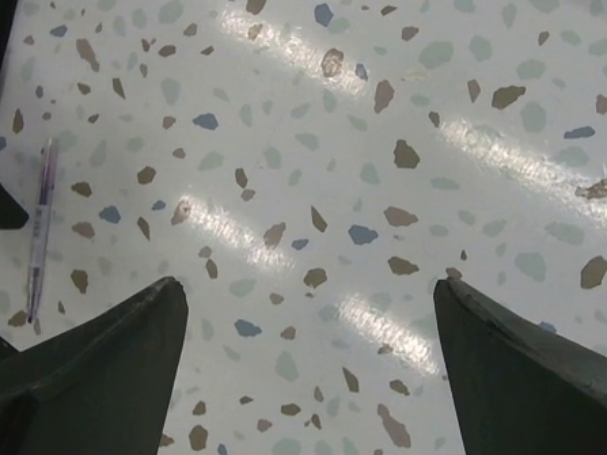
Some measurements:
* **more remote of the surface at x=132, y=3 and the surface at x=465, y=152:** the surface at x=132, y=3
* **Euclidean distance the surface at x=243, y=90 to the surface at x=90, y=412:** 30 cm
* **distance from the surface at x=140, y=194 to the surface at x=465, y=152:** 23 cm
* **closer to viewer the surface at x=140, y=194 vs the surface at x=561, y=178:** the surface at x=561, y=178
